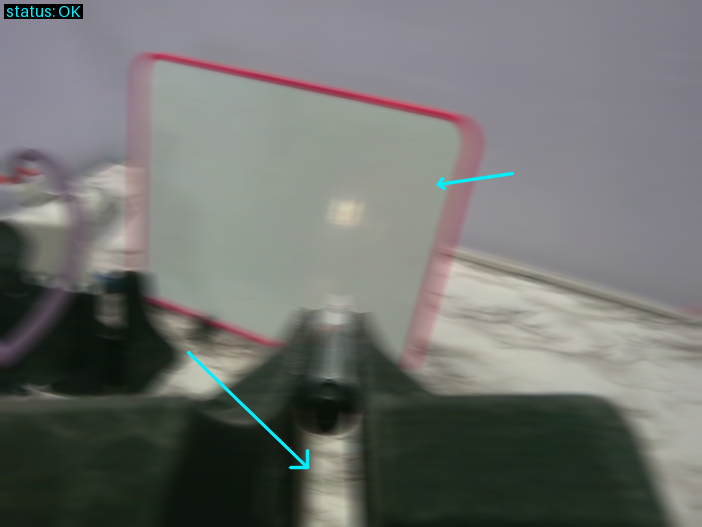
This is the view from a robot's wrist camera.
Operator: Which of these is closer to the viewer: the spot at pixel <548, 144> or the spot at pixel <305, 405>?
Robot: the spot at pixel <305, 405>
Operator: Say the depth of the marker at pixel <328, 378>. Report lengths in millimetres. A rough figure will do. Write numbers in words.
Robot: ninety-six millimetres
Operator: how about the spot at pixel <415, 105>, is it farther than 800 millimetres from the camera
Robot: nope
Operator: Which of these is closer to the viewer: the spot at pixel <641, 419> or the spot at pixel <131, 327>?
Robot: the spot at pixel <131, 327>
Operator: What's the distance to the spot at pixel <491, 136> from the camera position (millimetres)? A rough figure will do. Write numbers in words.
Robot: five hundred ninety-eight millimetres
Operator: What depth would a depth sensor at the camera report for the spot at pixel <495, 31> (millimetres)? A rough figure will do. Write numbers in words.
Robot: five hundred twenty-eight millimetres
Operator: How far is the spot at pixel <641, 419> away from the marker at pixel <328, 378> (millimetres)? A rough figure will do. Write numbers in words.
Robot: five hundred nineteen millimetres
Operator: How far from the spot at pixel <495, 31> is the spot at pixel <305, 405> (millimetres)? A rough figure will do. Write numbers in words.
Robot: five hundred seventy-three millimetres
